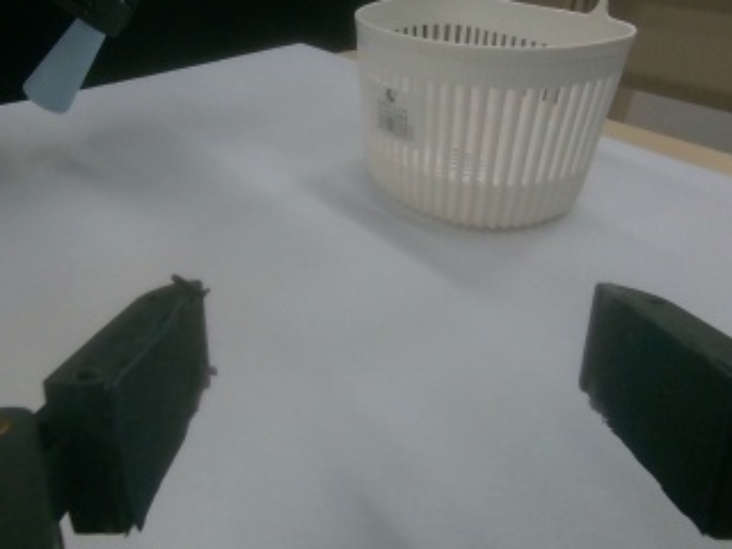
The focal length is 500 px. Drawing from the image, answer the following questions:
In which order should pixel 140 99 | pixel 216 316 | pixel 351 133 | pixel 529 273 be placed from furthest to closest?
pixel 140 99
pixel 351 133
pixel 529 273
pixel 216 316

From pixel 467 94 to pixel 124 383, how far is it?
0.758ft

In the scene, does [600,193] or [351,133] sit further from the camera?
[351,133]

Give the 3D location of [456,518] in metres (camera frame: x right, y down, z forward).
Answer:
(0.029, 0.080, 0.163)

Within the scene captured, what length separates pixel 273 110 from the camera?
0.443 m

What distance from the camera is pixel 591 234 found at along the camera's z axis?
0.961ft

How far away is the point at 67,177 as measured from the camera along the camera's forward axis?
34.7 centimetres

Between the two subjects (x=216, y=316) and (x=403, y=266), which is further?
(x=403, y=266)

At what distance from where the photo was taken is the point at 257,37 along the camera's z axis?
0.676 metres

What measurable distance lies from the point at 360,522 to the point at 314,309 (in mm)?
105

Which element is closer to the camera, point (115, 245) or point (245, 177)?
point (115, 245)

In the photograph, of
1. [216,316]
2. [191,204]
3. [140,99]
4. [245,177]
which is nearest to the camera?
[216,316]

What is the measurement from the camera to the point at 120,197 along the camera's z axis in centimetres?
32.5

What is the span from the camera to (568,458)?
179mm

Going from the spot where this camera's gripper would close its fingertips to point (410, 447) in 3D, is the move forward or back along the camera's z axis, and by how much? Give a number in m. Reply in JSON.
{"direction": "forward", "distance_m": 0.071}

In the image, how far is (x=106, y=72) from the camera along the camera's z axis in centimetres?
56.6

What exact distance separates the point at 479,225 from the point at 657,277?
0.096m

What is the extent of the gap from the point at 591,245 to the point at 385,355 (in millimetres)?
145

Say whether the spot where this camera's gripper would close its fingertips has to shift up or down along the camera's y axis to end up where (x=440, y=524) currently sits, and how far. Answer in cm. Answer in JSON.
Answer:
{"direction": "down", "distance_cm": 7.5}

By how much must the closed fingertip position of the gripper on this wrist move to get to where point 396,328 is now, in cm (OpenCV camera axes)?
(0.9, 1.8, 11.9)

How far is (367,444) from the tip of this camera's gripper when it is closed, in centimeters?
9.1

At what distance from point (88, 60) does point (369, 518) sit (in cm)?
34.3

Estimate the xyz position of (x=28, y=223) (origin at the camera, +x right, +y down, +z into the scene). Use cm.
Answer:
(-21.1, -3.2, 30.1)

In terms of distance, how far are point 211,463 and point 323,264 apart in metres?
0.123

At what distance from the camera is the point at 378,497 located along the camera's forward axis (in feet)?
0.553

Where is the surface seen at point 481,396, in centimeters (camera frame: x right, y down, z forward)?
(4.6, 4.9, 20.1)

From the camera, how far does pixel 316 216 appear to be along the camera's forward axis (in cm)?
30.9
